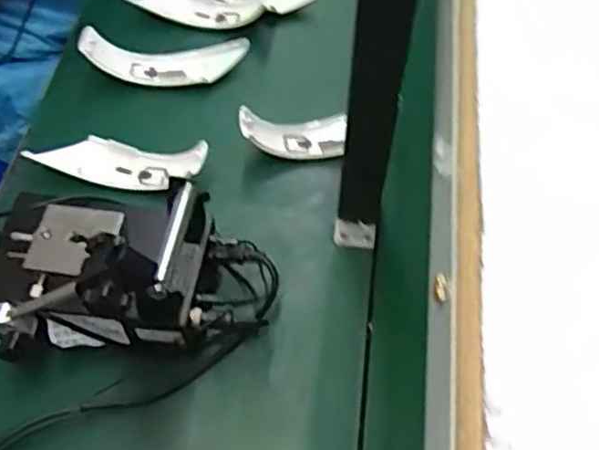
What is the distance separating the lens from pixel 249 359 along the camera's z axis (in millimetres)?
630

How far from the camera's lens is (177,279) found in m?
0.594

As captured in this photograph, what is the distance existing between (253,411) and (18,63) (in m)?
0.652

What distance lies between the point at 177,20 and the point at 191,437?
531 millimetres

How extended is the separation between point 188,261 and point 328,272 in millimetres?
152

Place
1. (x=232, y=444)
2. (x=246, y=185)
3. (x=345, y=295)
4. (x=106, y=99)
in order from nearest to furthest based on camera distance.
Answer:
1. (x=232, y=444)
2. (x=345, y=295)
3. (x=246, y=185)
4. (x=106, y=99)

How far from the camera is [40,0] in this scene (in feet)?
3.078

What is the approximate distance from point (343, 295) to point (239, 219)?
0.140 m

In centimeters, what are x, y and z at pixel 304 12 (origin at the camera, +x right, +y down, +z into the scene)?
(0.8, -27.3, 89.4)

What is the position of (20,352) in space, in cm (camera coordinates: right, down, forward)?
(-23.0, 10.6, 59.6)

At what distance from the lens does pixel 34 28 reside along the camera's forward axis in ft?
3.176

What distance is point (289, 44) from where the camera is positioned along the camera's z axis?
2.881ft

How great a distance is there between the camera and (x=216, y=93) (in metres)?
0.814

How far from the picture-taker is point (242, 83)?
0.829m

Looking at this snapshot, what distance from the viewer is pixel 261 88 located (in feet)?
2.729

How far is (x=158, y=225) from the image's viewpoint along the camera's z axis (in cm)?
59.3

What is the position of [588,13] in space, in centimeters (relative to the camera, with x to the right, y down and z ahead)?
(49.1, -36.0, 114.8)

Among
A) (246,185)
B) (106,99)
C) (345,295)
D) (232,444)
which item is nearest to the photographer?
(232,444)

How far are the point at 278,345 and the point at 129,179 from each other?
0.821 feet

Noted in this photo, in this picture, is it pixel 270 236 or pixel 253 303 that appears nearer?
pixel 253 303

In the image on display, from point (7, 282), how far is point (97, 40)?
309mm

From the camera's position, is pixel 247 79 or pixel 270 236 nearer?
pixel 270 236
